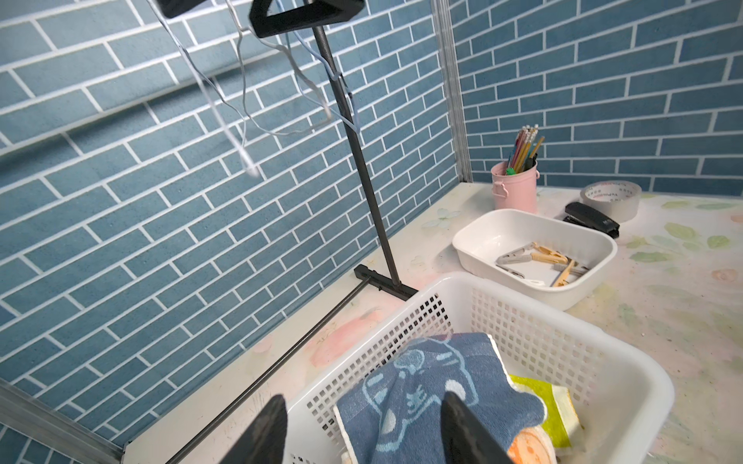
Hey, is the blue towel at pixel (422, 386) within 0.4 metres of your fingertips right now?
Yes.
